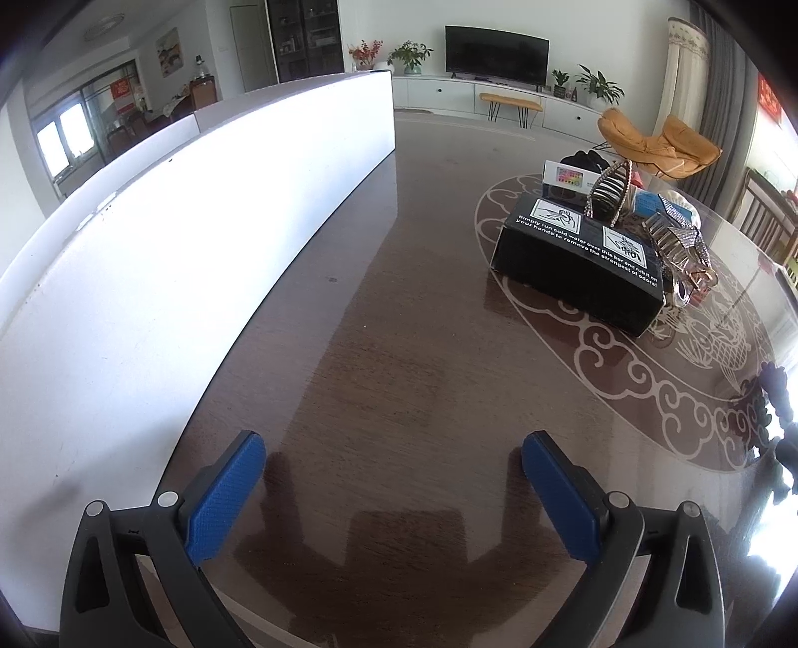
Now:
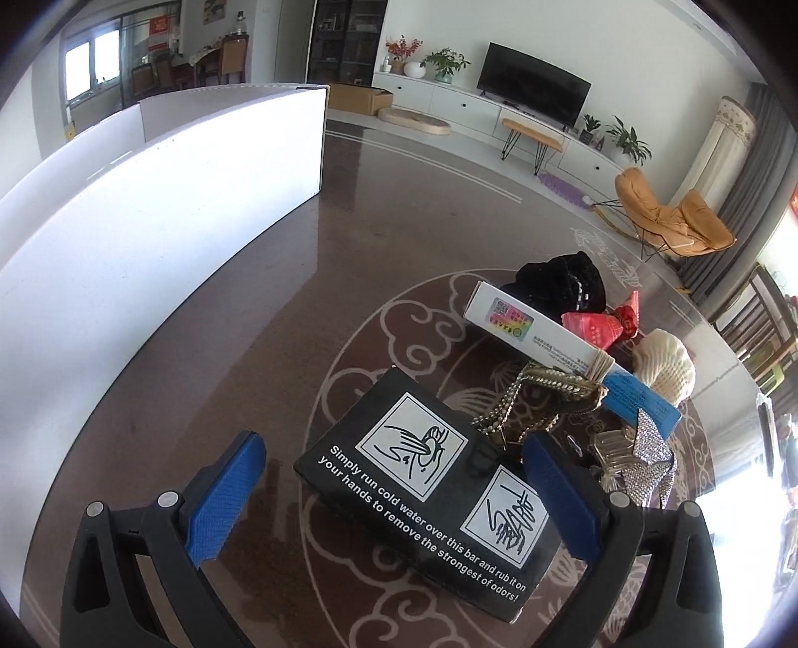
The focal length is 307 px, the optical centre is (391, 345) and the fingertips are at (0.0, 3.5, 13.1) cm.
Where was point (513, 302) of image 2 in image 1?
[568, 167]
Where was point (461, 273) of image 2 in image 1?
[521, 176]
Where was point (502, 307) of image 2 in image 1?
[563, 171]
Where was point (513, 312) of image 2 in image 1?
[570, 172]
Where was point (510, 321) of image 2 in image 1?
[571, 177]
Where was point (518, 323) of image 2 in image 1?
[575, 178]
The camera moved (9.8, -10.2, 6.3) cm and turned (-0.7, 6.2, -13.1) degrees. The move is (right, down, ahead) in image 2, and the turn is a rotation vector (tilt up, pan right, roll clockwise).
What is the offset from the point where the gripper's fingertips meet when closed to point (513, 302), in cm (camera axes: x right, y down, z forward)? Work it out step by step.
Same point in image 1: (568, 167)
Lens distortion: too large to triangulate
Estimated depth ≈ 16.7 cm
Right of the camera ≈ 7.1 cm
Down from the camera ≈ -2.5 cm
Offset = (right, down, depth) - fingertips = (7.1, -2.5, 16.7) - (0.0, 3.5, 13.1) = (7.1, -6.0, 3.6) cm
If I closed now, would that point be between the fingertips? no
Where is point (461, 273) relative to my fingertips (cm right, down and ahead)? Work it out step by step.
Same point in image 1: (521, 176)
Lens distortion: too large to triangulate
Estimated depth ≈ 23.5 cm
Right of the camera ≈ 5.5 cm
Down from the camera ≈ -5.7 cm
Offset = (right, down, depth) - fingertips = (5.5, -5.7, 23.5) - (0.0, 3.5, 13.1) = (5.5, -9.2, 10.4) cm
If I closed now, would that point be between the fingertips? no
